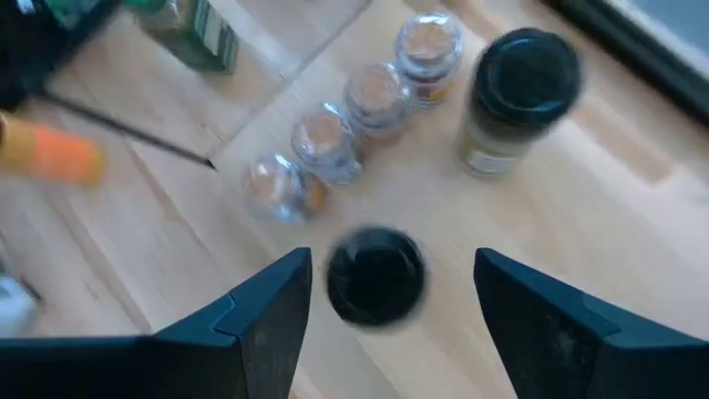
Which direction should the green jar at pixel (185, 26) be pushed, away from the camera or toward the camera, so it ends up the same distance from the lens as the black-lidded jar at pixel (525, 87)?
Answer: toward the camera
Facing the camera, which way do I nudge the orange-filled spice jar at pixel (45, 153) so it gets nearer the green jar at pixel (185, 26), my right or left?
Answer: left
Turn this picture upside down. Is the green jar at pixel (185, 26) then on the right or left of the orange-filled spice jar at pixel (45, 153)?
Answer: left
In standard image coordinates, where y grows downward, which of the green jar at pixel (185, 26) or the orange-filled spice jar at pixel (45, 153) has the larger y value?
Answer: the orange-filled spice jar
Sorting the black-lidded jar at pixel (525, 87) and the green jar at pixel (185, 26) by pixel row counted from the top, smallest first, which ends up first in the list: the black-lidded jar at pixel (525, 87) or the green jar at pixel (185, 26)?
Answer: the green jar
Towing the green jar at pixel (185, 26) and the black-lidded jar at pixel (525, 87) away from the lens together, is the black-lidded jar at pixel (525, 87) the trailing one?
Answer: yes
